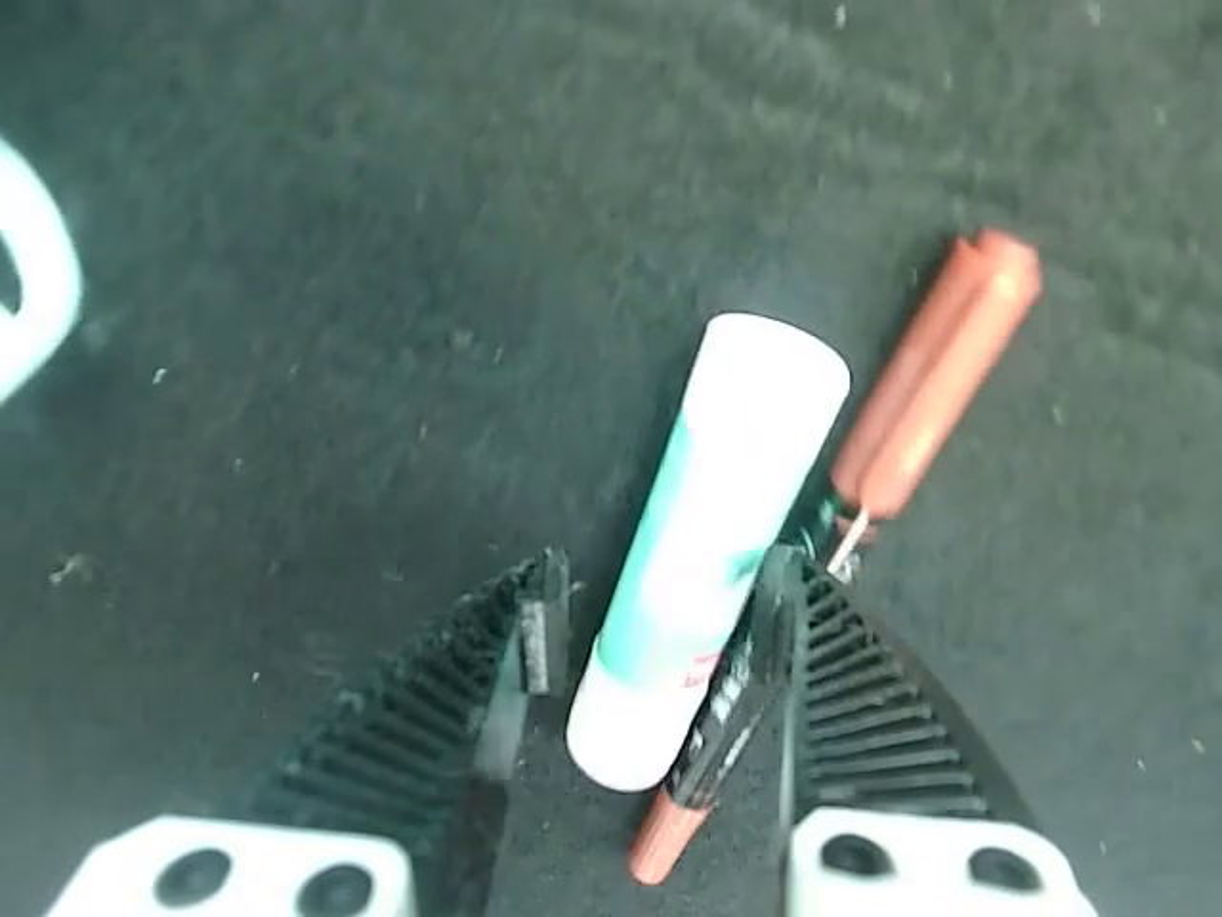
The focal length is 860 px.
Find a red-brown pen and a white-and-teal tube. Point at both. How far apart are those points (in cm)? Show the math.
Red-brown pen: at (936, 384), depth ≈ 12.8 cm
White-and-teal tube: at (715, 507), depth ≈ 13.1 cm
Offset in the image plane ≈ 3.7 cm
Depth offset = 13.1 - 12.8 = 0.3 cm
Total distance = sqrt(offset in the image plane^2 + depth offset^2) = sqrt(3.7^2 + 0.3^2) = 3.7 cm
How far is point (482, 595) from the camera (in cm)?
12.3
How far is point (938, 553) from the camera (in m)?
0.148
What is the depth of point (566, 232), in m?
0.127
